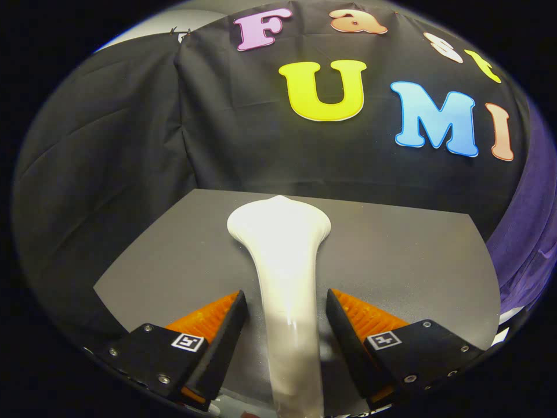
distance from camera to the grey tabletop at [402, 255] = 0.185 metres
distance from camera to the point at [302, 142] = 0.655 metres
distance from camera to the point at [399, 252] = 0.191 metres
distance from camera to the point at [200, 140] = 0.717 metres
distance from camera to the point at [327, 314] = 0.139 metres
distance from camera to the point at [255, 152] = 0.709 metres
